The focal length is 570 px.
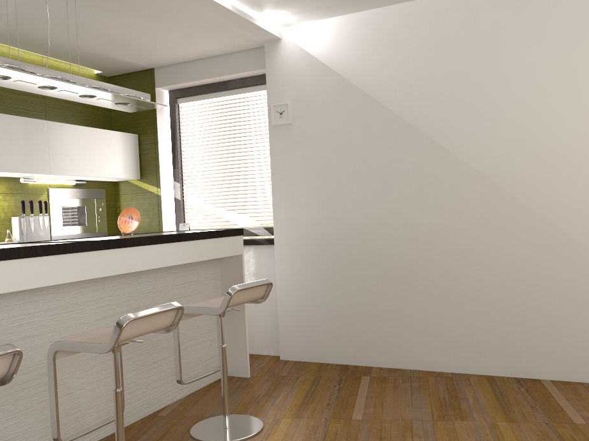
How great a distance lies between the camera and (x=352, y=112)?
4.43 m

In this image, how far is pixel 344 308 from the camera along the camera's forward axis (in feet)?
14.8

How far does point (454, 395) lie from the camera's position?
3649 millimetres

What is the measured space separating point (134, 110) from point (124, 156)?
1.50 m

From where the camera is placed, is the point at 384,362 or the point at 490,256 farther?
the point at 384,362

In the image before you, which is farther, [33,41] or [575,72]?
[33,41]

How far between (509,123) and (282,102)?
1.77 m

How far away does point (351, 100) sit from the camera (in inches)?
175

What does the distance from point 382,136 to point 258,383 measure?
2.06m

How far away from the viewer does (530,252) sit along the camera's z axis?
12.8 feet

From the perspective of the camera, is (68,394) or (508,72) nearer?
(68,394)

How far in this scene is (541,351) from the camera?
12.8ft

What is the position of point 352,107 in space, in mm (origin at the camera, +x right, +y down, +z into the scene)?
(454, -878, 4434)

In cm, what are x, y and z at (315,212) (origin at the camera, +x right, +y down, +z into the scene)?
(17, -6, 460)

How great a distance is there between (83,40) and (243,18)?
1327mm

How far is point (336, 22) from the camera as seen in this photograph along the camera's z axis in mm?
4467

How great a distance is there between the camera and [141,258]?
3279 mm

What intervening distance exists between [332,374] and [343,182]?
148 cm

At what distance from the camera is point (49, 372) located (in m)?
2.40

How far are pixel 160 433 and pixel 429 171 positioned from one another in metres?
2.55

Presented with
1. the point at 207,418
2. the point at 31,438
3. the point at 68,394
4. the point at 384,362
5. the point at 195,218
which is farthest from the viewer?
the point at 195,218

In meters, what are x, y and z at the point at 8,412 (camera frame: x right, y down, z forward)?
(-1.36, 0.91, 2.70)

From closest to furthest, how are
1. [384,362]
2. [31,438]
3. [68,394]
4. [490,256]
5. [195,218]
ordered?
1. [31,438]
2. [68,394]
3. [490,256]
4. [384,362]
5. [195,218]
